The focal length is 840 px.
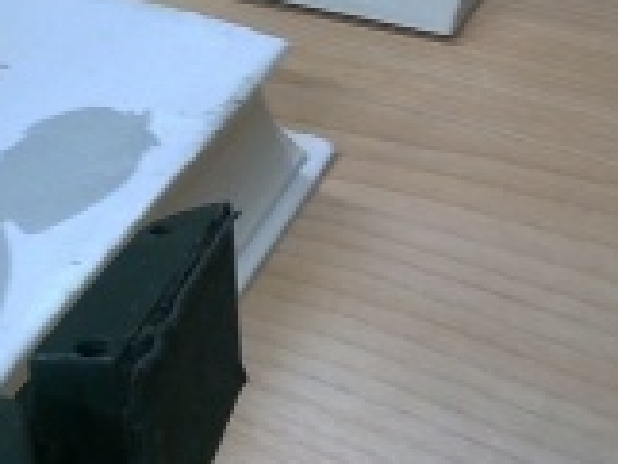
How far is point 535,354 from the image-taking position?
0.545 ft

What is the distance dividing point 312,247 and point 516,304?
4.9cm

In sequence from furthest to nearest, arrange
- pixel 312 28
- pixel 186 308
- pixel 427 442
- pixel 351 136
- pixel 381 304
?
pixel 312 28 > pixel 351 136 > pixel 381 304 > pixel 427 442 > pixel 186 308

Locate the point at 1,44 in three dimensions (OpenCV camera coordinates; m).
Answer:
(-0.068, -0.042, 0.193)

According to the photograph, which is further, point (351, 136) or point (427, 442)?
point (351, 136)

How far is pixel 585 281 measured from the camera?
6.81 inches

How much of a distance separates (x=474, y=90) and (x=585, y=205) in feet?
0.153

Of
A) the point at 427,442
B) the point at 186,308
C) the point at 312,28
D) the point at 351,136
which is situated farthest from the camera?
the point at 312,28

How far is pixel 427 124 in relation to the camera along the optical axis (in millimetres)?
209

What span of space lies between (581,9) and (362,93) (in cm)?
6.6

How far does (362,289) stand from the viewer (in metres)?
0.185

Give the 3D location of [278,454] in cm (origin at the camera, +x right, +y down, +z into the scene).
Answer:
(-0.5, 4.4, 16.7)

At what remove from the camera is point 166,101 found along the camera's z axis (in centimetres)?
17.0

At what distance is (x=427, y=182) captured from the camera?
19.9cm

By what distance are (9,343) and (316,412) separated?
0.060m

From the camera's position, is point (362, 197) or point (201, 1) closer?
point (362, 197)

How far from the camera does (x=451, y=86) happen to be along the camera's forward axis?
21.6cm

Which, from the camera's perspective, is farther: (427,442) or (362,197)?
(362,197)

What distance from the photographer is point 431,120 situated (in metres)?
0.210

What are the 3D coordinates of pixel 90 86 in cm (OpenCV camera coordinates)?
(-4.4, -3.0, 17.8)

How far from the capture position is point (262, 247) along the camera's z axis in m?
0.197
